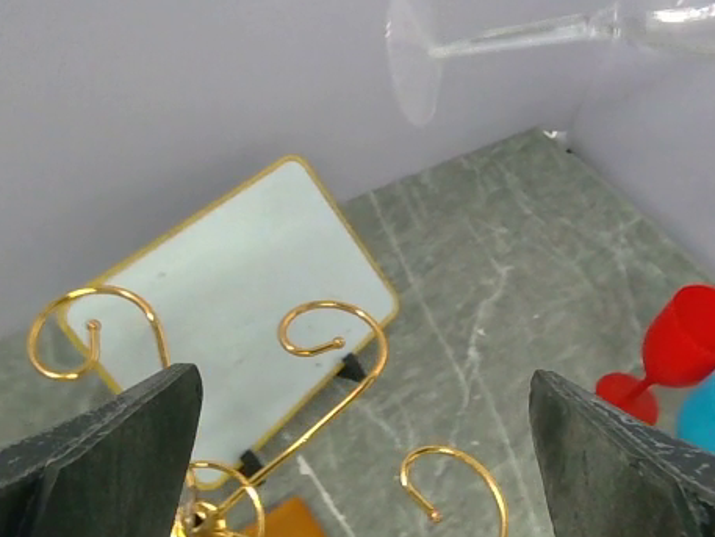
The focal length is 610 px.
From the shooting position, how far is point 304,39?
60.5 centimetres

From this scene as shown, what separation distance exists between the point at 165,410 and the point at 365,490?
495 mm

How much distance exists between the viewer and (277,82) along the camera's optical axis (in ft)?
2.042

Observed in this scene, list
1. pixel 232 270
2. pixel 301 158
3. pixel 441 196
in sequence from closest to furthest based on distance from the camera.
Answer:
pixel 232 270
pixel 301 158
pixel 441 196

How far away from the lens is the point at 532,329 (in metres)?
0.726

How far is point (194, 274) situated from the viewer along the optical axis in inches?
22.69

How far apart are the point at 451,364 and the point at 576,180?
392 millimetres

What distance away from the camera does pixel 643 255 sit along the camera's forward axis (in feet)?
2.704

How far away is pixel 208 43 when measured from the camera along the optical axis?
0.549 m

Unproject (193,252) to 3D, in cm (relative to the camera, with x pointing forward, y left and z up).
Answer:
(58.0, 15.4, 1.4)

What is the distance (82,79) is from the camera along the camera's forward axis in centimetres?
50.4

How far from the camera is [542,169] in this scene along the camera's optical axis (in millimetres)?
913

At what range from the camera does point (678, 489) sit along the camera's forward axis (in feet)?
0.255

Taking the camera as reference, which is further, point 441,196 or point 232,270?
point 441,196

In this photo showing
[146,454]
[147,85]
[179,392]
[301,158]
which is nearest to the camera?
[146,454]

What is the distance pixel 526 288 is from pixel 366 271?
0.717 feet

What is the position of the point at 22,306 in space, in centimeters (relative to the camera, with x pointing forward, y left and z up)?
(62.8, 34.3, -3.9)

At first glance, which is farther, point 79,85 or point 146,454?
point 79,85

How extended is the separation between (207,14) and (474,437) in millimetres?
473

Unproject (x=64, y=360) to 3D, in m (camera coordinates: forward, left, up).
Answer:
(0.633, 0.304, -0.096)

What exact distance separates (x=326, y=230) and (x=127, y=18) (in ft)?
0.903

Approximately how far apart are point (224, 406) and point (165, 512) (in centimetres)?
45.5
